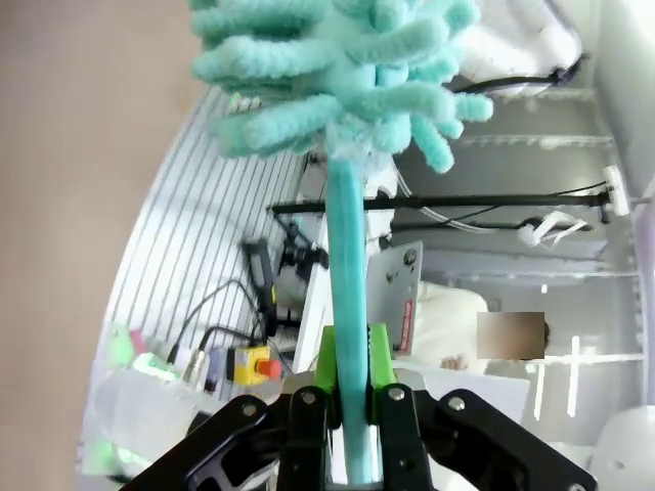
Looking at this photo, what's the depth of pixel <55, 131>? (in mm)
266 millimetres

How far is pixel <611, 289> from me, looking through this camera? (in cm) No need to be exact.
226 centimetres

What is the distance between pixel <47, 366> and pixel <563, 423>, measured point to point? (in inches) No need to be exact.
115 inches

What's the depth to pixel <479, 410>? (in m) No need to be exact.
0.10 metres

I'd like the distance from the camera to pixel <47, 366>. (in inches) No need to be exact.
10 inches

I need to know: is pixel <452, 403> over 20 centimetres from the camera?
no

